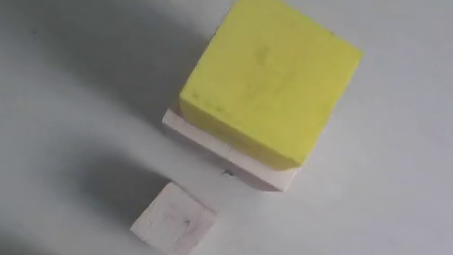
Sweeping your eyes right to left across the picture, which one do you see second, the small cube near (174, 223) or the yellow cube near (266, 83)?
the small cube
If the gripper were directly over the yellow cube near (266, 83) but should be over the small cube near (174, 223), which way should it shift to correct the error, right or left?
left
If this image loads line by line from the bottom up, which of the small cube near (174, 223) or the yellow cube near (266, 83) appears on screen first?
the small cube
